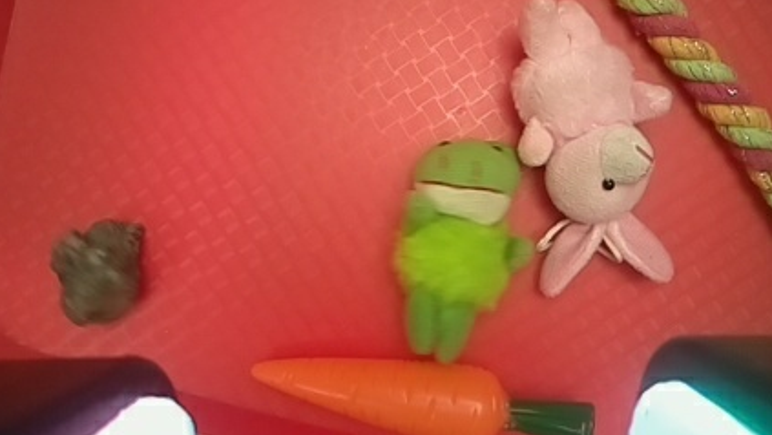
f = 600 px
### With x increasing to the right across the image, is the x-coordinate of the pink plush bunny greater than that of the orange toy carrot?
yes

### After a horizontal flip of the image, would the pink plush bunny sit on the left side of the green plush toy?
yes

